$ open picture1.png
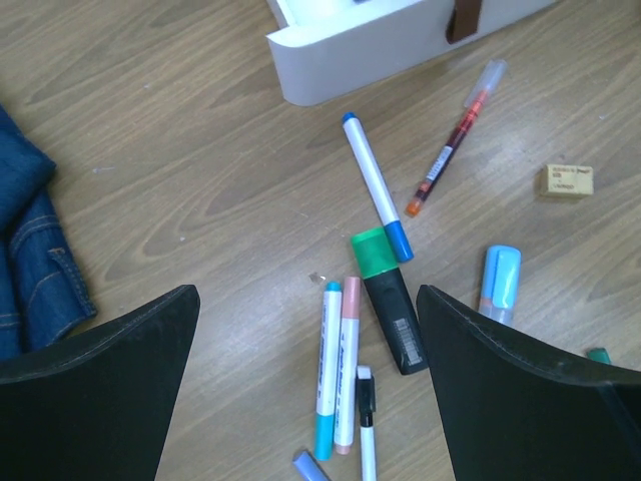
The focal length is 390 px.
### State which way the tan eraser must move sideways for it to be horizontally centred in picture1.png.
left

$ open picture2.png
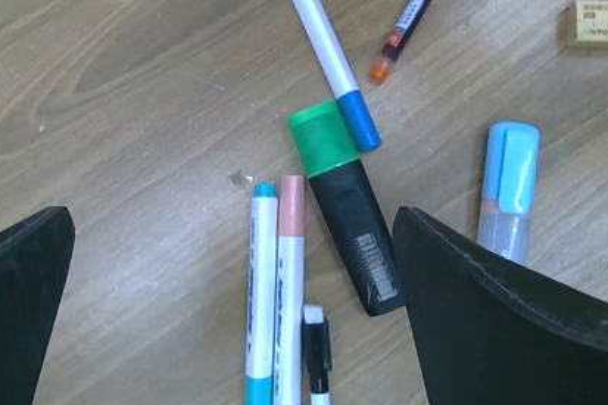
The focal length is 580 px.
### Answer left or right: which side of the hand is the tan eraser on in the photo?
right

